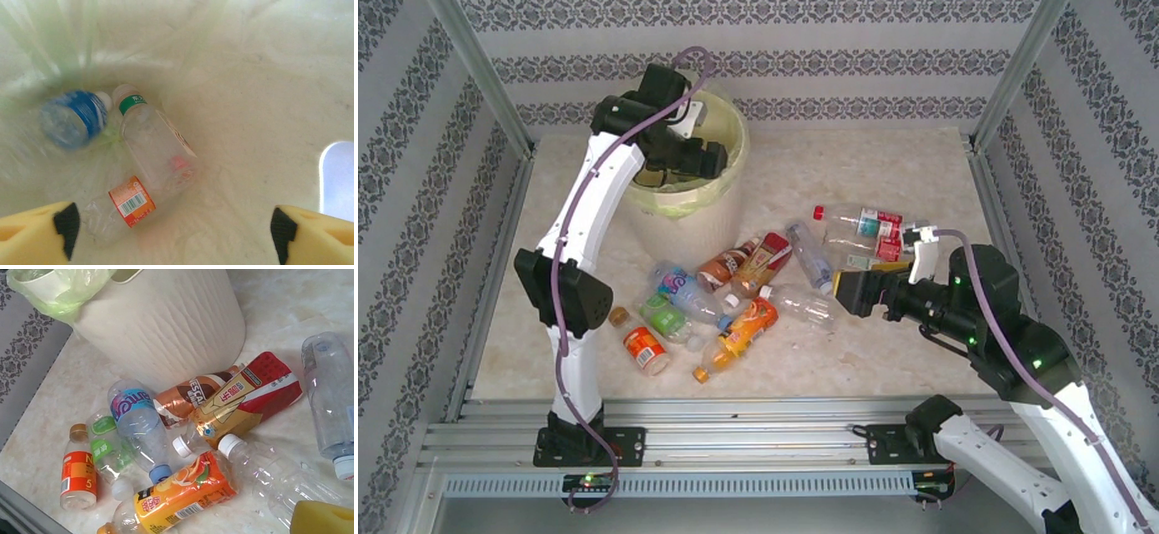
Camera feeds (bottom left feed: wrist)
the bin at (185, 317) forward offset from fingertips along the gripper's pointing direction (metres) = 0.340
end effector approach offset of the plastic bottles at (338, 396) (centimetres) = 24.6
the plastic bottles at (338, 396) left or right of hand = right
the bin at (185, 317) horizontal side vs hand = right
